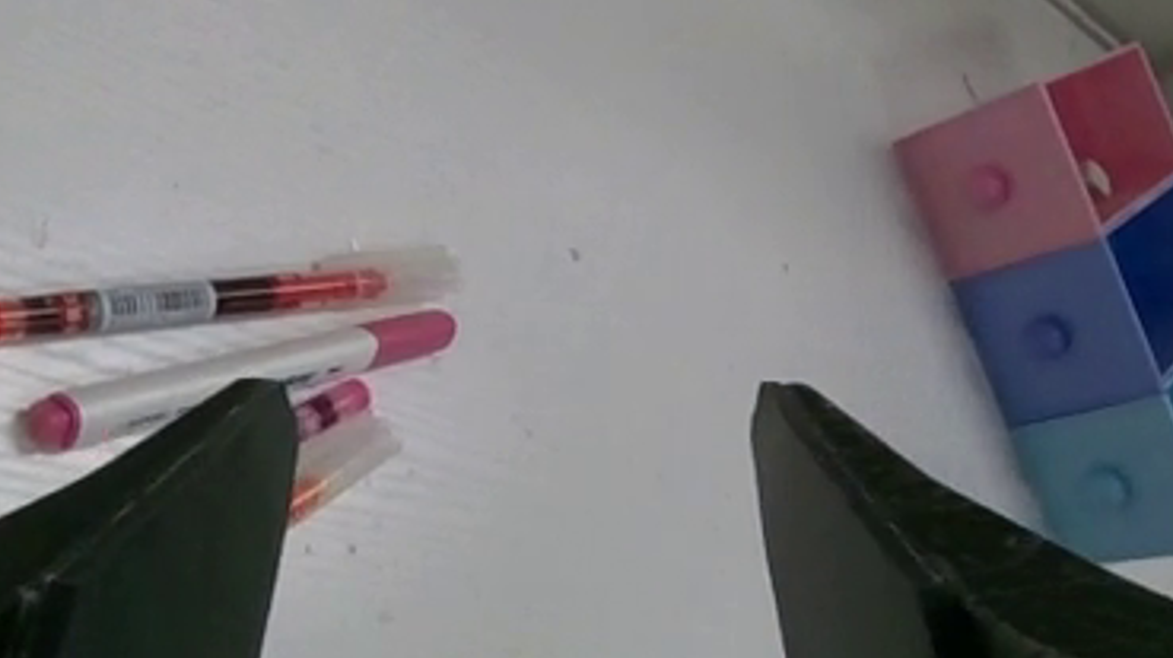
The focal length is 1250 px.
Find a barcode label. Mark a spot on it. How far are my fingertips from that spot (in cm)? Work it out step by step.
Where the fingertips would meet: at (519, 405), depth ≈ 14.9 cm
Barcode label: at (154, 306), depth ≈ 29.9 cm
Ahead = object depth − fingertip depth = 29.9 − 14.9 = 15.0 cm
Right of the fingertips ≈ -9.4 cm
Down from the fingertips ≈ -0.7 cm
Straight-line distance = √(ahead² + right² + down²) = √(15.0² + (-9.4)² + (-0.7)²) = 17.7 cm
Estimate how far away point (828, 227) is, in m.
0.54
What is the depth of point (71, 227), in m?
0.30
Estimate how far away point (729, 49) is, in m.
0.52
